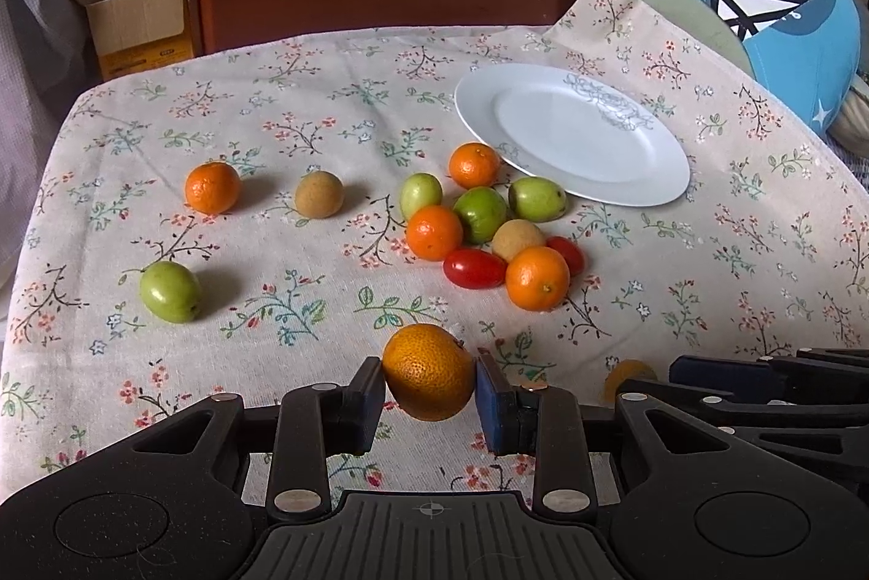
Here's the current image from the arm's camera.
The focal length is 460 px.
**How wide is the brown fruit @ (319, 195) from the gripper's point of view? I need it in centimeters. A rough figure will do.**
Roughly 3cm

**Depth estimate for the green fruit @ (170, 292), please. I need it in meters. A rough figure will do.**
Roughly 0.19m

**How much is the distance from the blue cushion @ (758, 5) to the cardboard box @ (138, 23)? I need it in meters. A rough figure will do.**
Roughly 0.66m

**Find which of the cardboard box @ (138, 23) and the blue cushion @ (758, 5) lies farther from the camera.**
The cardboard box

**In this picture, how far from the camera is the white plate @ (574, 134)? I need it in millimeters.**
Roughly 359mm

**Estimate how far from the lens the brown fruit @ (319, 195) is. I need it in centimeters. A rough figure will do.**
Roughly 25cm

